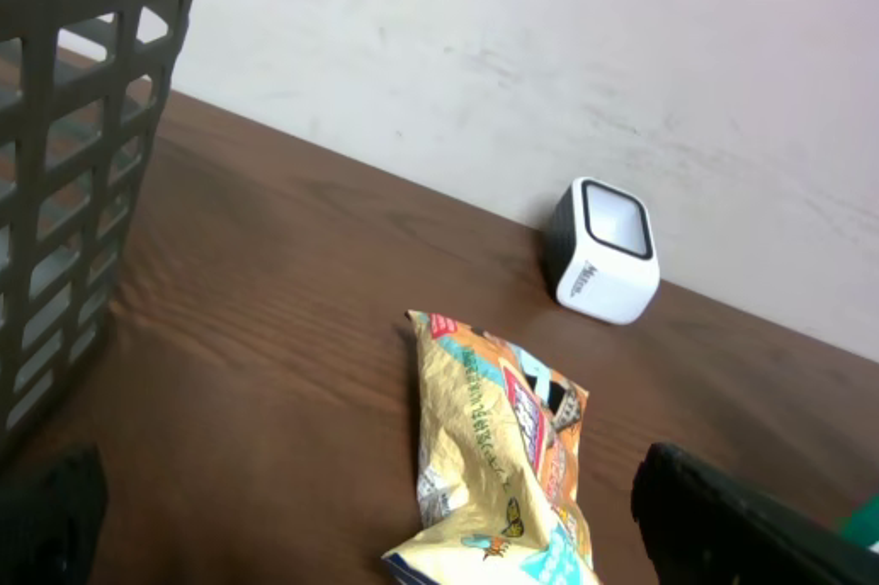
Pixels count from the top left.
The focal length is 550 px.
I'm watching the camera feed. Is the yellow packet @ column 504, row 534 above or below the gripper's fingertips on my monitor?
below

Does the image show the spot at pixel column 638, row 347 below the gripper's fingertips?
no

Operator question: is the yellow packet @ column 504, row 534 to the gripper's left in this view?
no

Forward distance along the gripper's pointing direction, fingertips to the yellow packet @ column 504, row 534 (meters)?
roughly 0.080 meters

